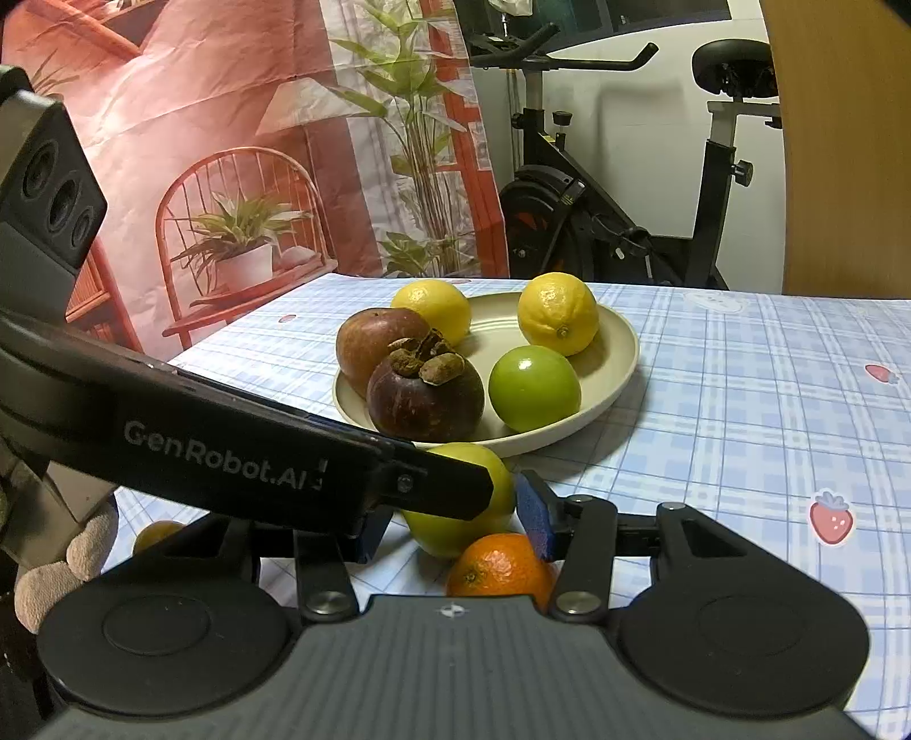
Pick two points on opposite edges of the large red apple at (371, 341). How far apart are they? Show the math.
Real size ≈ 5.4 cm
Edge pixels: (342, 373), (404, 308)
Size in pixels = √((404 - 342)² + (373 - 308)²) = 90 px
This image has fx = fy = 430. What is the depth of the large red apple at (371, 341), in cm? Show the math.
Distance from the camera = focal length × real size / size in pixels = 430 × 5.4 / 90 = 25.8 cm
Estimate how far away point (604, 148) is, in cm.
116.2
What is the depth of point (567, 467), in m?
0.20
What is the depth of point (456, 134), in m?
1.01
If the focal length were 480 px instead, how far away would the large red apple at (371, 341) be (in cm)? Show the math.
Distance from the camera = focal length × real size / size in pixels = 480 × 5.4 / 90 = 28.8 cm
